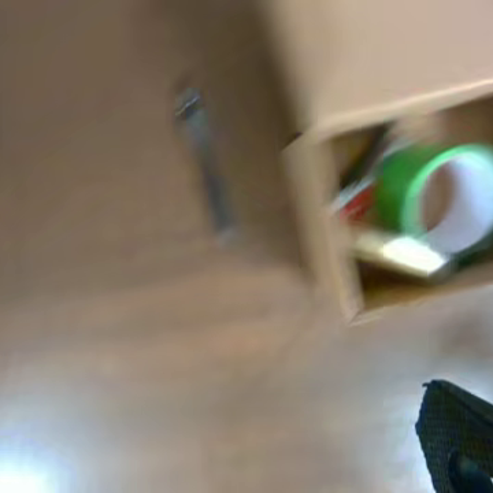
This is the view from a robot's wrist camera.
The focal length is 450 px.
| the tape roll @ (474, 165) left/right of gripper | right |
| the tape roll @ (474, 165) forward separation from fingertips along the gripper's axis (inches) | 11 |
